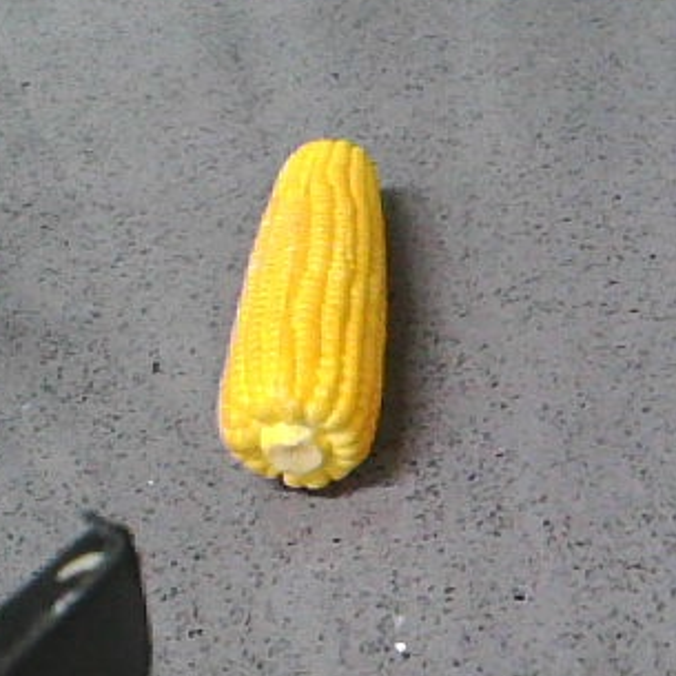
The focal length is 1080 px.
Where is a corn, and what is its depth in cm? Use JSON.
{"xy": [300, 393], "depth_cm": 32.8}
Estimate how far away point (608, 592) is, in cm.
31.8
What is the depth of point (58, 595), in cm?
9.4
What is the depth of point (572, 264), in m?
0.42
